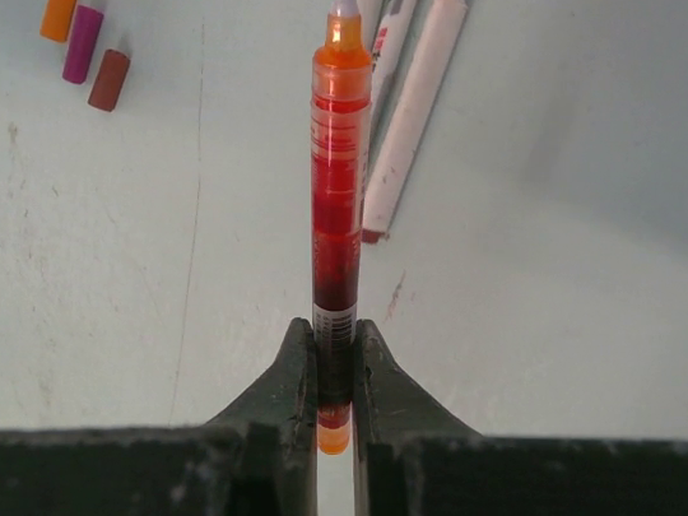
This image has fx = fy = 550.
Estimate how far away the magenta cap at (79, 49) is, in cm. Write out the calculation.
Actual size: about 4.1 cm
Opposite edges: (70, 82), (91, 8)
Size in the image = sqrt((91 - 70)^2 + (82 - 8)^2) = 77 px
Distance from the camera = focal length * actual size / size in the image = 550 * 4.1 / 77 = 29.3 cm
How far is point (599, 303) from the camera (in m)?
0.182
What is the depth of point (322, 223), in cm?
10.0
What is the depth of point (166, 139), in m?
0.277
